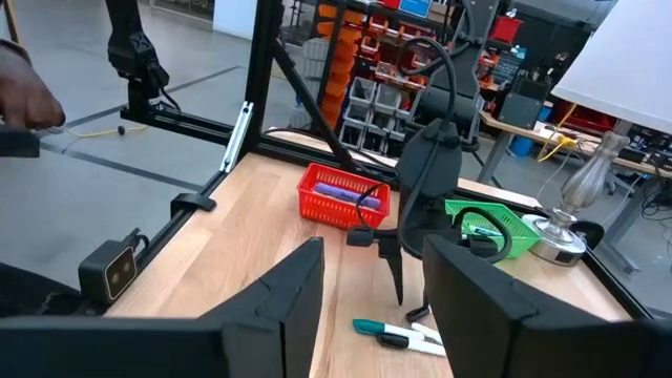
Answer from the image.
I need the approach-axis distance from the fingertips to the marker at (368, 327). Use millimeters. No need to be exact. Just the number. Answer: 215
